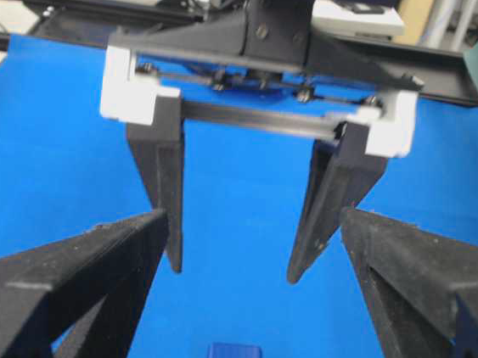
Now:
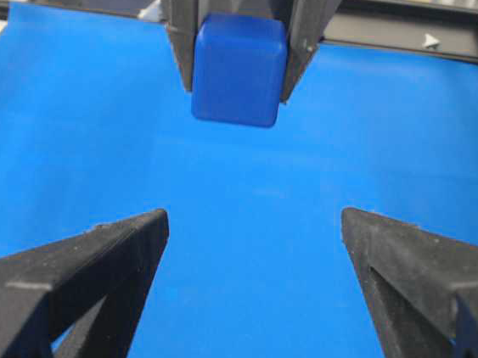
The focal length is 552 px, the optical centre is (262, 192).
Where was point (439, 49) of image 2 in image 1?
[424, 90]
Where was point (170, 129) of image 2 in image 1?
hidden
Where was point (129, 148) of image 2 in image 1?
[123, 179]
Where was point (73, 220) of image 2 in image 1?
hidden
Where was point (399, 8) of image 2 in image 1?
[386, 50]
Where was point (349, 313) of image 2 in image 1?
[335, 344]
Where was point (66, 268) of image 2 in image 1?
on the gripper
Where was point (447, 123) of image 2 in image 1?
[431, 161]
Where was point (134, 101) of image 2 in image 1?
hidden
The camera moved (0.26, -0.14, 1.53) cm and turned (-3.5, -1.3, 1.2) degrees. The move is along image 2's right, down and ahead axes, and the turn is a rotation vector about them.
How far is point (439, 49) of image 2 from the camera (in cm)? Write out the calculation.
Match in image 1: (424, 90)
Lens distortion: small
Without the rotation = (424, 90) rotated by (3.5, 1.3, -1.2) degrees = (437, 50)
Disparity in x = 437 - 439 = -2 px, too small to triangulate
Depth ~ 78.7 cm
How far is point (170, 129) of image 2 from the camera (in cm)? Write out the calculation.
Match in image 1: hidden, so can't triangulate
Depth ~ 59.3 cm
